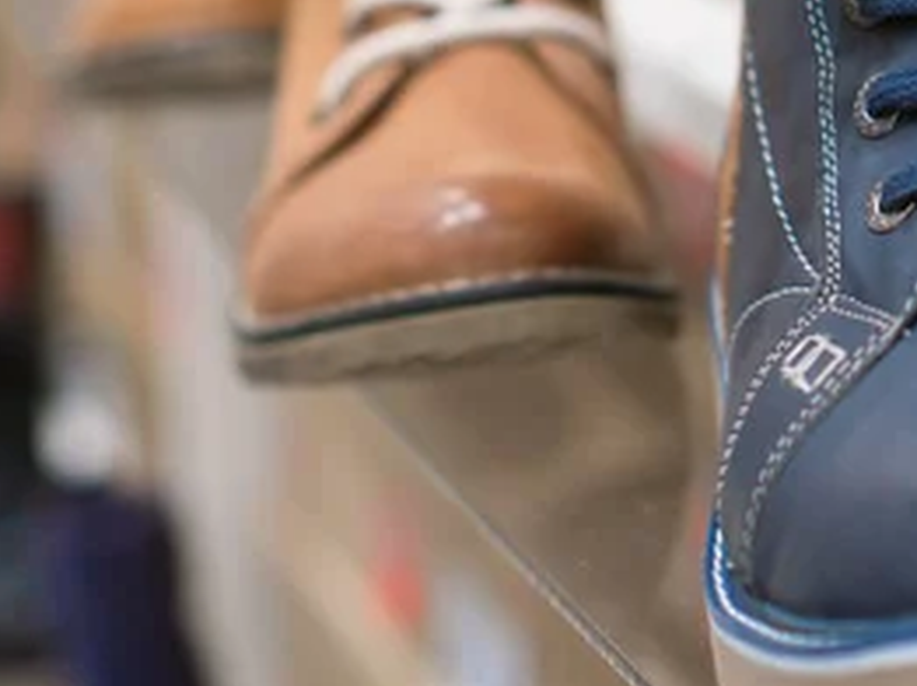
Where along the depth axis is the tan leather toe cap @ [456, 208], counting from the camera? -> 784 mm
